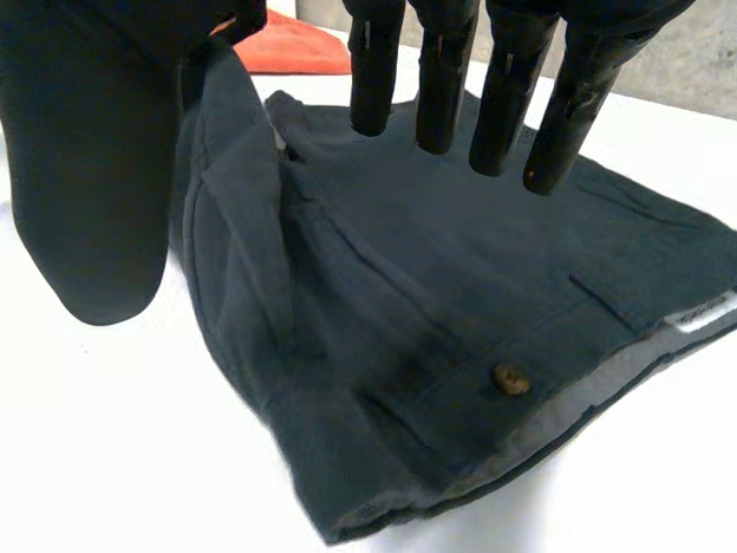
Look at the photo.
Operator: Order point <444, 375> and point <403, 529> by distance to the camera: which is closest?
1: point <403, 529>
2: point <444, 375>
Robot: 1
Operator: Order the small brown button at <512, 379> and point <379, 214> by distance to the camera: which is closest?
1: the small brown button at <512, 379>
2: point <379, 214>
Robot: 1
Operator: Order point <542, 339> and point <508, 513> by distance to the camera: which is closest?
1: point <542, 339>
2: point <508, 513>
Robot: 2
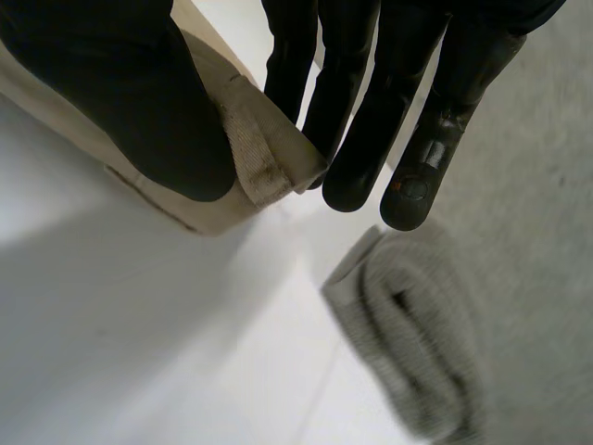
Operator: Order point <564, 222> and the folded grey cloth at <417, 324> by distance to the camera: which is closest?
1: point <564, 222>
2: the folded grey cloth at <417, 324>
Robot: 2
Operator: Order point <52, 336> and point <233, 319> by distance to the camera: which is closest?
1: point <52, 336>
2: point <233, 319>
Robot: 1
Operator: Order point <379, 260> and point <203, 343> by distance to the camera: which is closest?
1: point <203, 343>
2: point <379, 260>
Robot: 1
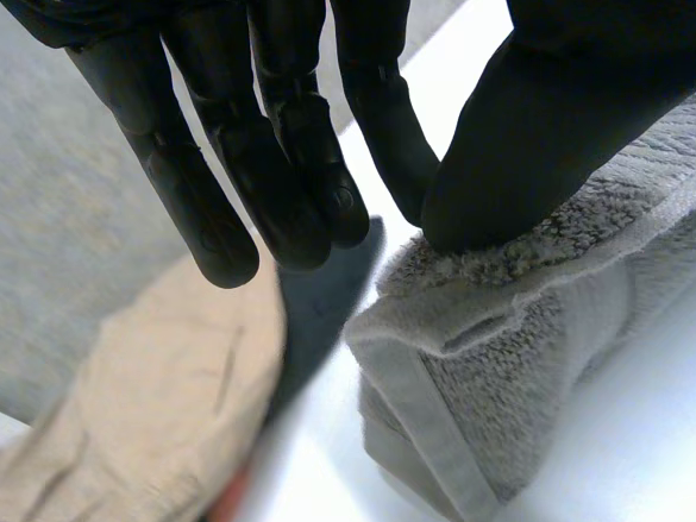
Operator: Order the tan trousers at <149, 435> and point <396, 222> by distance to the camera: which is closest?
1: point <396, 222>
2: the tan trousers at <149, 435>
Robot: 2
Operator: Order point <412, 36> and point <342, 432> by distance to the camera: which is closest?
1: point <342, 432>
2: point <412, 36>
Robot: 1
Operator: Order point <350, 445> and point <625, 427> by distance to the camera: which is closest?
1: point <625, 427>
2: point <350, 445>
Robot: 1
